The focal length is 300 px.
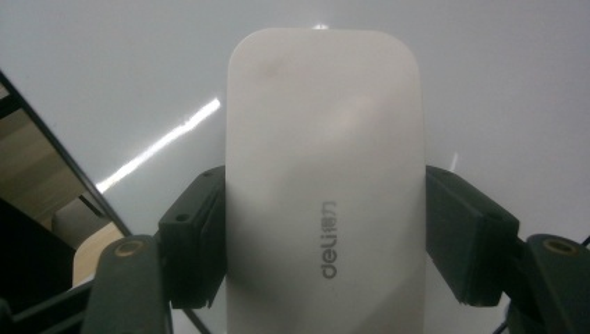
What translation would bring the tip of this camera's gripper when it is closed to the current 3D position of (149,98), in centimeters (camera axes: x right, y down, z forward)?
(-7.4, -3.8, 1.9)

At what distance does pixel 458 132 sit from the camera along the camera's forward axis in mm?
161

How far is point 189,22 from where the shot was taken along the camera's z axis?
0.457 feet

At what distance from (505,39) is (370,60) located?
130 mm

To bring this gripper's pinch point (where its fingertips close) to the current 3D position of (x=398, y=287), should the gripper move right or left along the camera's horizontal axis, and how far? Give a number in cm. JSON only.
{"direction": "right", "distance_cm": 2.1}

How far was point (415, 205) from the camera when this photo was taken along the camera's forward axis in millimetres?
92

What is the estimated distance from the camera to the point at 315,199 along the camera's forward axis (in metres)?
0.090

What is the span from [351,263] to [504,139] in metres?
0.133

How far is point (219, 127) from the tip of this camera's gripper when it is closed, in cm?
5.6

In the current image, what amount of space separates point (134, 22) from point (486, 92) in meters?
0.182

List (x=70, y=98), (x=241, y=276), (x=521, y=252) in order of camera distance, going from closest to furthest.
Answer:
(x=521, y=252), (x=241, y=276), (x=70, y=98)

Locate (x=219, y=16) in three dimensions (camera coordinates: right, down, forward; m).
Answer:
(-0.036, -0.072, 0.142)

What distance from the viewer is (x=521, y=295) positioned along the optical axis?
6.4cm

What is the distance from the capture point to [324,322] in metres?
0.088

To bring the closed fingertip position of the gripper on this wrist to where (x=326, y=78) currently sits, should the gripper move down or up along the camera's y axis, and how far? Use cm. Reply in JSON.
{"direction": "up", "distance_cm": 3.5}

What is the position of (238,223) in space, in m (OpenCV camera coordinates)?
(-0.017, 0.017, 0.089)

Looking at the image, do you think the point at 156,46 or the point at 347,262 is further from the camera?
the point at 156,46

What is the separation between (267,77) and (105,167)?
3.38 inches

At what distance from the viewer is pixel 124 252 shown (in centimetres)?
6.5

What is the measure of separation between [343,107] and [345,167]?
0.72 inches

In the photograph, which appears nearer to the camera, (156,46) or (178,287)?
(178,287)

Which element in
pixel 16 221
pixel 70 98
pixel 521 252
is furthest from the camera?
pixel 16 221

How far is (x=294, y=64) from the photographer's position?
3.63 inches

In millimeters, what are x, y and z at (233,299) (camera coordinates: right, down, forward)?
(-18, 39, 89)

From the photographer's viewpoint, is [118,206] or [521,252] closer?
[521,252]

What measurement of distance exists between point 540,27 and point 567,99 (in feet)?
0.148

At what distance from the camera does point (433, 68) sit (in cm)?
16.2
